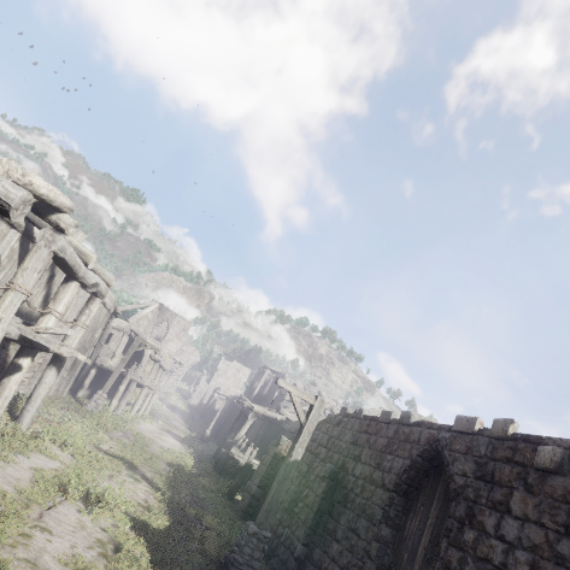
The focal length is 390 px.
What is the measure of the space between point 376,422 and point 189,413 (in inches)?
2106

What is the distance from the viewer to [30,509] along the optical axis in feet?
21.4

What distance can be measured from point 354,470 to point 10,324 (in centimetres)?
947

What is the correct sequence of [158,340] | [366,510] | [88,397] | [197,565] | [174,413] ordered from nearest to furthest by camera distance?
[197,565] < [366,510] < [88,397] < [174,413] < [158,340]

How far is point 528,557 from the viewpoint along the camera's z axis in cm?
562

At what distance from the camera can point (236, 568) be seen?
8.65 m

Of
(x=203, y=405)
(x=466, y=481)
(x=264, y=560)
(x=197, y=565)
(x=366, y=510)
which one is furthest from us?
(x=203, y=405)

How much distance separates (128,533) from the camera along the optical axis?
7.39 meters

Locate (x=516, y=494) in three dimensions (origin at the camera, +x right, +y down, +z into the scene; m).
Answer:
(3.86, 3.53, 6.33)

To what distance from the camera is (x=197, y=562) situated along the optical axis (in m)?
8.55

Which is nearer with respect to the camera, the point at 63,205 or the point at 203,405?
the point at 63,205

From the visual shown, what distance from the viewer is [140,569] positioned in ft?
21.1

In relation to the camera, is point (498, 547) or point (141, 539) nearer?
point (498, 547)

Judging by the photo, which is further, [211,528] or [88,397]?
[88,397]

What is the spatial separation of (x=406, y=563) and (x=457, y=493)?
2.05 m

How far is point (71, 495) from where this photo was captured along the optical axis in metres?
7.99

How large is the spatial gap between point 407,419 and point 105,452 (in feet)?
33.8

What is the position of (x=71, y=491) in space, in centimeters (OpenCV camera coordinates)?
(-452, 439, 783)

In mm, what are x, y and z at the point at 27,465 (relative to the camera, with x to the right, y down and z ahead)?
(-5775, 4075, 8286)

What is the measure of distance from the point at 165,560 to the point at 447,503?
6.03 meters

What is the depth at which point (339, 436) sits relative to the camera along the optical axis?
12.7 m

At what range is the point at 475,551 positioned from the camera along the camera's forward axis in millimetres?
6372

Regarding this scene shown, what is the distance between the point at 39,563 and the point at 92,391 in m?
23.6
